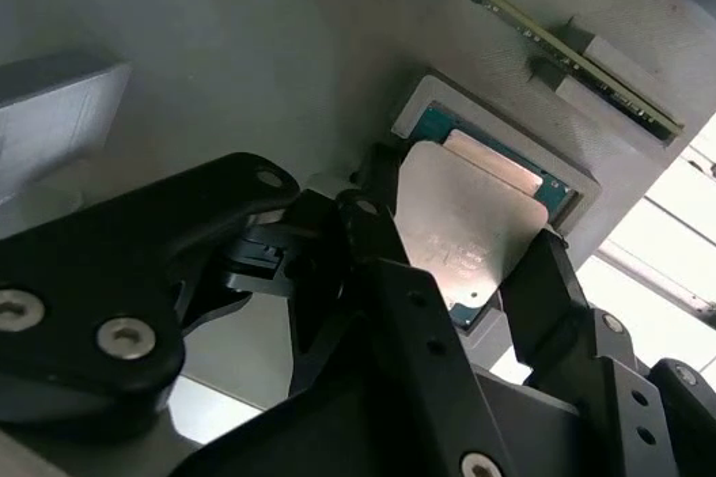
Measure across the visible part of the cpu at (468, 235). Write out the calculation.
True span ≈ 4.1 cm
Opposite edges: (398, 179), (511, 269)
Apparent span = √((511 - 398)² + (269 - 179)²) = 144 px
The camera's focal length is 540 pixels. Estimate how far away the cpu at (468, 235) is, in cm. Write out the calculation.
Distance = focal length × true span / apparent span = 540 × 4.1 / 144 = 15.4 cm
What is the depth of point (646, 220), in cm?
17.1
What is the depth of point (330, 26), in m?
0.138
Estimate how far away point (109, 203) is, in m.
0.081
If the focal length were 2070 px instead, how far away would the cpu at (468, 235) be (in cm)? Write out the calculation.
Distance = focal length × true span / apparent span = 2070 × 4.1 / 144 = 58.9 cm
